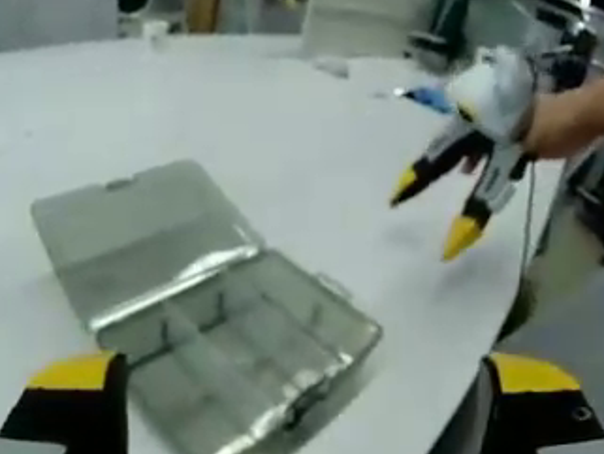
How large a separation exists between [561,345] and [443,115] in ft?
2.770

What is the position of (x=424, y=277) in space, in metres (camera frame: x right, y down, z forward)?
(0.132, 0.056, 0.417)

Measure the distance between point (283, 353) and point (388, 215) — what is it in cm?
26.6

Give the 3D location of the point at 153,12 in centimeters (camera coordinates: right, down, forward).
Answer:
(-106.6, -150.8, 240.9)

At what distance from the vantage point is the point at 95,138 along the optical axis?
509 millimetres

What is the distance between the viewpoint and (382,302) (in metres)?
0.375

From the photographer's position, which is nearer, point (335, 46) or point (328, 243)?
point (328, 243)

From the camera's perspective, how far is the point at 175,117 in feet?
2.043

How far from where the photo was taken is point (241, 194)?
47.5 cm

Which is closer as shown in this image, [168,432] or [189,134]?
[168,432]

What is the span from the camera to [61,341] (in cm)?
25.4

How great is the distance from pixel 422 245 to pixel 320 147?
0.257m

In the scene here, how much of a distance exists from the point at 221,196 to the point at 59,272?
16.4 cm

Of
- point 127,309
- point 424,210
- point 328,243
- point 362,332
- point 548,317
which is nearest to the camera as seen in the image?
point 127,309

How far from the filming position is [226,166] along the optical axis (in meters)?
0.524

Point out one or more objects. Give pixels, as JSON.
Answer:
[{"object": "clear plastic box", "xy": [241, 355]}]

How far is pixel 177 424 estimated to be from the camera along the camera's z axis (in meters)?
0.231

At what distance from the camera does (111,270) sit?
27.1 cm
